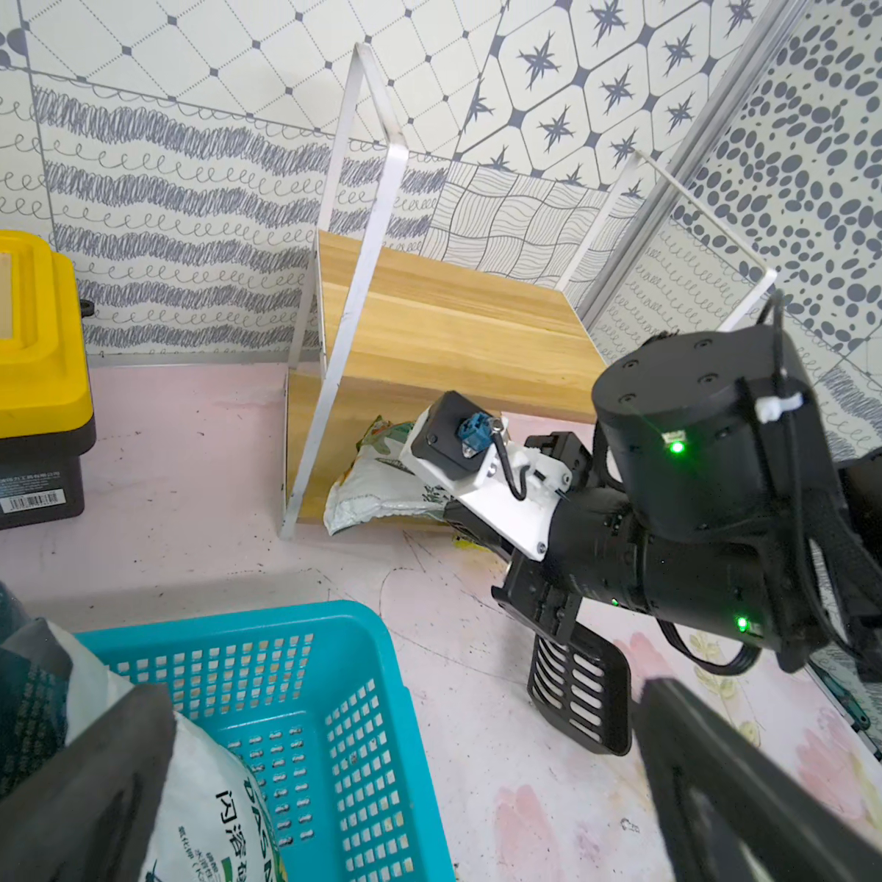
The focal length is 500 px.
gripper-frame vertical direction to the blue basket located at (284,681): Down
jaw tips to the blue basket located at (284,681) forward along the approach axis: 8 in
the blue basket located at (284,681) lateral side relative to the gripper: Left
